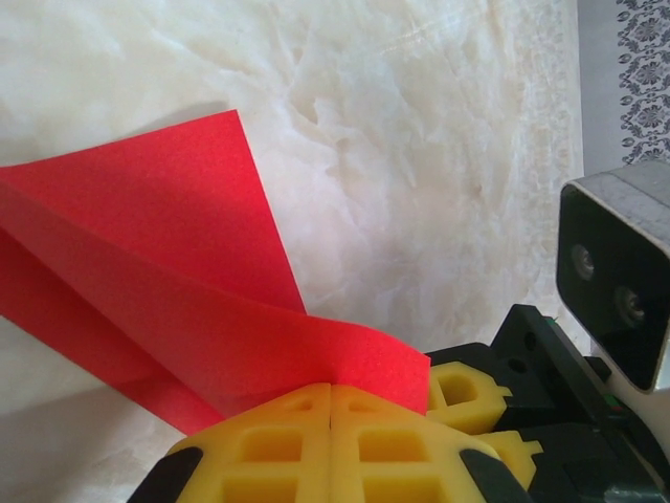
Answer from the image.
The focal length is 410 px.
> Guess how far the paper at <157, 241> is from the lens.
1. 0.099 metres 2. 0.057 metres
1.
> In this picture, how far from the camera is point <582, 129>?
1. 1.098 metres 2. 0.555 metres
2.
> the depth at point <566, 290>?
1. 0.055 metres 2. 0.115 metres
2.
